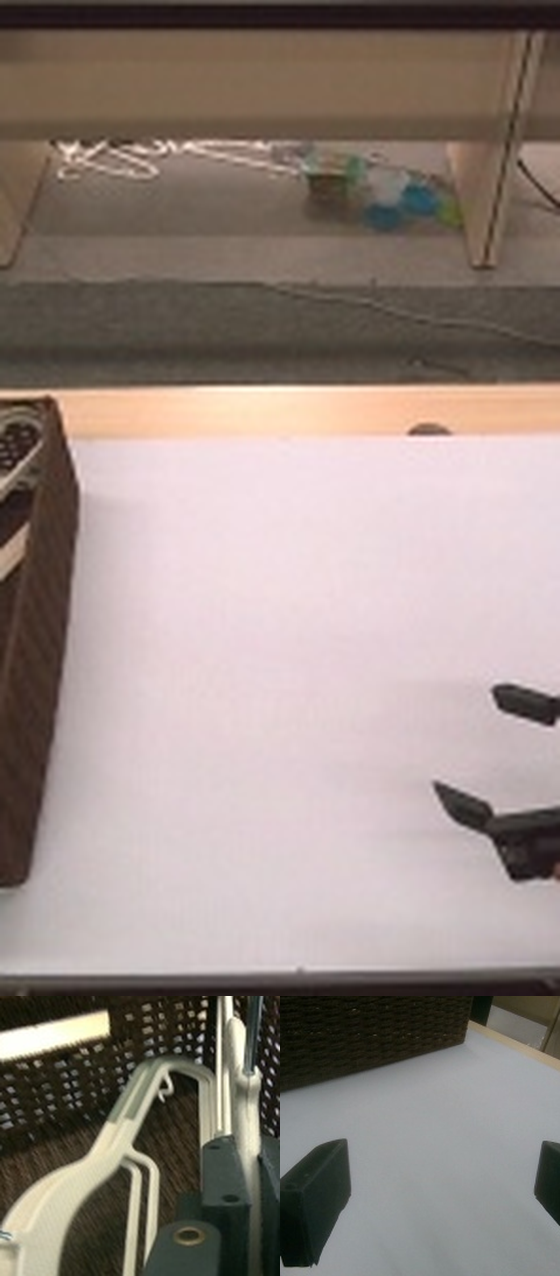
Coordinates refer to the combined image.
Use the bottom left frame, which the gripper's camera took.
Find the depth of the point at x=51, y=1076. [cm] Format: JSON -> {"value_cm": 32.1}
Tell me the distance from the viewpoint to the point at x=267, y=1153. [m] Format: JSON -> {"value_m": 0.098}
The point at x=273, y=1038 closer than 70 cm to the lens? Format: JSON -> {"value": true}
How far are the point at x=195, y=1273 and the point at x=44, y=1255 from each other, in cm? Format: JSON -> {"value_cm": 15.0}
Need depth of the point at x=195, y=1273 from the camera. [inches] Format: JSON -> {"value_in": 2.4}
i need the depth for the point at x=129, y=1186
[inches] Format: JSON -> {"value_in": 12.1}
